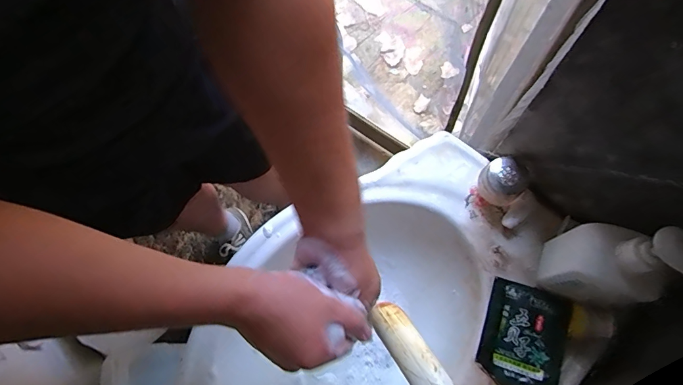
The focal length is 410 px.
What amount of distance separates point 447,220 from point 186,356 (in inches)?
14.46

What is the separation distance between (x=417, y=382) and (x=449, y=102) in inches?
49.62

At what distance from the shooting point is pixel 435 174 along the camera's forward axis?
0.55 m

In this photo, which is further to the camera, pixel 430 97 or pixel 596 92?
pixel 430 97

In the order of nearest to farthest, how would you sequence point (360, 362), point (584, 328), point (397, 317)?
point (397, 317)
point (584, 328)
point (360, 362)

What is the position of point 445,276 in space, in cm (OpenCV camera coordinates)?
(14.1, 11.4, 55.0)

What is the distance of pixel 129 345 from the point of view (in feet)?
2.94

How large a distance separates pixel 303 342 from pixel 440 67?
1294 millimetres

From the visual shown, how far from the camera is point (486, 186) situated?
51.1cm

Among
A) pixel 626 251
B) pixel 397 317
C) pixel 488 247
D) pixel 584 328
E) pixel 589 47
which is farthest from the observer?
pixel 488 247

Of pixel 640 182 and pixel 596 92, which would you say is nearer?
pixel 596 92

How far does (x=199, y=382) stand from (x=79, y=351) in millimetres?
688

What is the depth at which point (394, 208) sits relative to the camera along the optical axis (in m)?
0.58

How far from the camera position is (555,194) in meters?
0.49

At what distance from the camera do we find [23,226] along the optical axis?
0.947 ft

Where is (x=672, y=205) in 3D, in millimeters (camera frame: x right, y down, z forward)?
(312, 12, 376)

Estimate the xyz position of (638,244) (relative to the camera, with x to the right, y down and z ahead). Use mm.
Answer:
(260, 45, 350)

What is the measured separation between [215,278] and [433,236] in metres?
0.31

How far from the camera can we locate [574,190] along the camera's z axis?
1.530ft

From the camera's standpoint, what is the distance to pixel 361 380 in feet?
1.89

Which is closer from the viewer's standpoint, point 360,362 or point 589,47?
point 589,47

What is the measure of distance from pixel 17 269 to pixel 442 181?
45.0cm

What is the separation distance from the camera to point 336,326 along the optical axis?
37.7 centimetres
